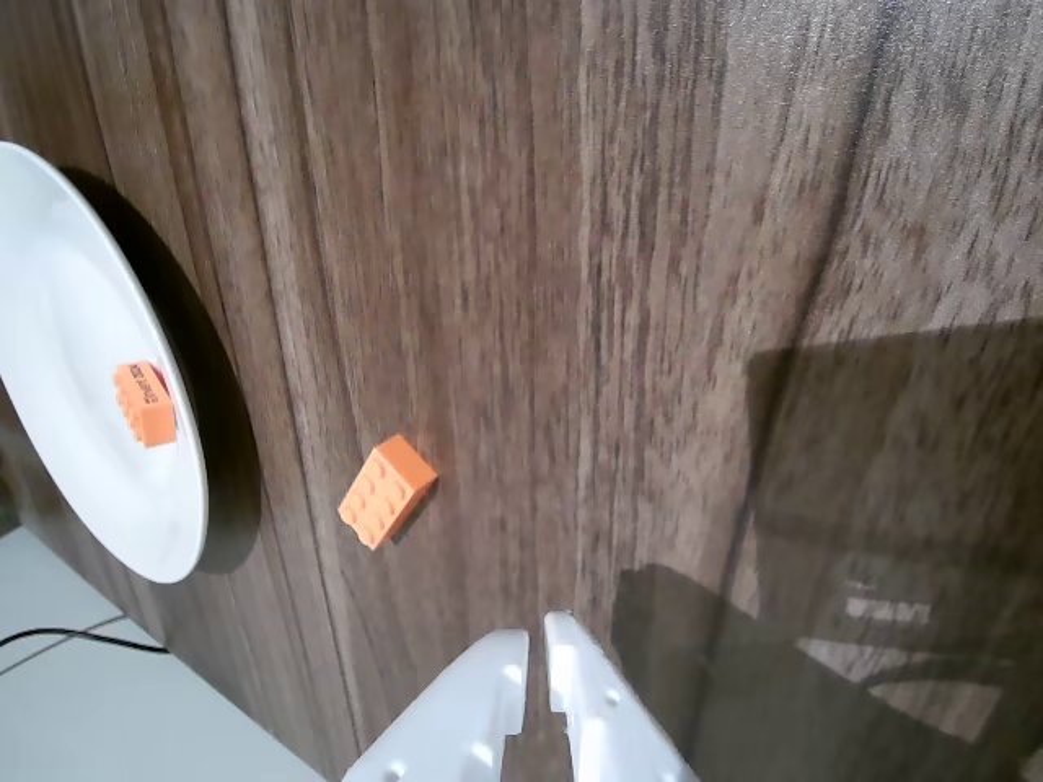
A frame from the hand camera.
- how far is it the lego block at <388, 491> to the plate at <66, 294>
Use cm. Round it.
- The lego block at <388, 491> and the plate at <66, 294> sit about 22 centimeters from each other.
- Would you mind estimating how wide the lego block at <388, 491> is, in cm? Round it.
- A gripper closing on the lego block at <388, 491> needs an opening of about 2 centimeters.
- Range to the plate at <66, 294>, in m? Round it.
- The range from the camera to the plate at <66, 294> is 0.27 meters.
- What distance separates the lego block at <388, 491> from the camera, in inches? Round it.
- Along the camera's viewing axis, the lego block at <388, 491> is 6 inches out.
